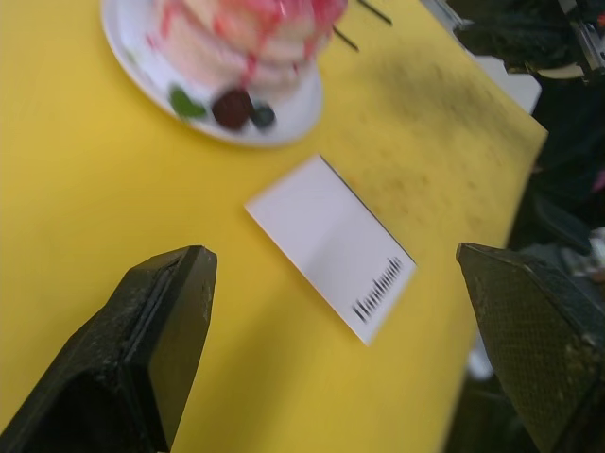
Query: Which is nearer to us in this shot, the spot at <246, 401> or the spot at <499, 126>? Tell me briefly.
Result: The spot at <246, 401>.
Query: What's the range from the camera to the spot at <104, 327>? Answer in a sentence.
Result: That's 63 millimetres.
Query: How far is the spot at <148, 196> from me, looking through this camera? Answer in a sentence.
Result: It's roughly 153 millimetres from the lens.
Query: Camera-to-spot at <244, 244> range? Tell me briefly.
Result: Roughly 166 millimetres.
